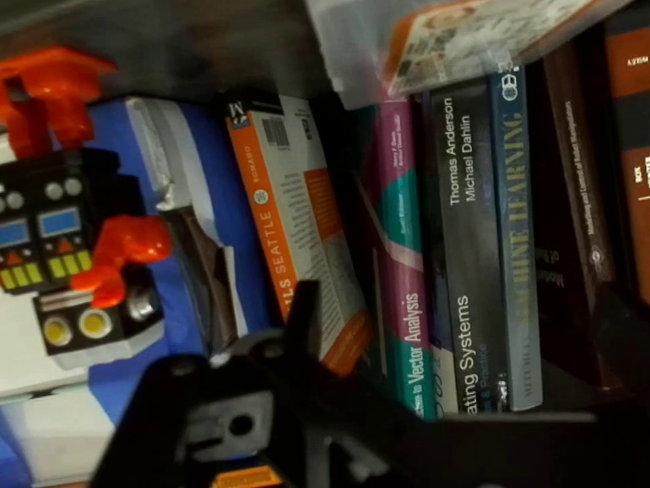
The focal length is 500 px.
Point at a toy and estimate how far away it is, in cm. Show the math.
Location: (57, 220)
Edge pixels: (46, 353), (64, 49)
Size in pixels = sqrt((64 - 46)^2 + (353 - 49)^2) = 305 px
Actual size: about 9.4 cm
Distance = focal length * actual size / size in pixels = 500 * 9.4 / 305 = 15.4 cm
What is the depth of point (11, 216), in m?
0.149
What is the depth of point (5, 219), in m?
0.149
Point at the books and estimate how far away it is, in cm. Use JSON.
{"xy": [514, 217], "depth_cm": 28.7}
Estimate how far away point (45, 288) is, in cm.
15.2
